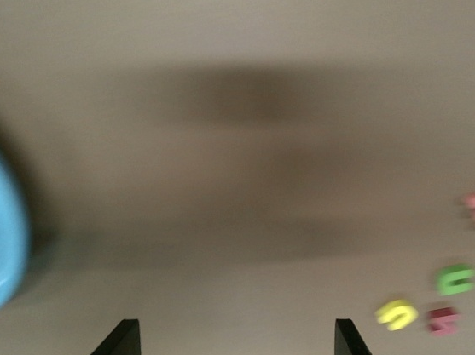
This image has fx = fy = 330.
Image vertical correction to aim the jaws at the blue plate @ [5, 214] ... up
forward TCP travel left to the blue plate ... 0.034 m
left/right shift for the blue plate ... 0.140 m left
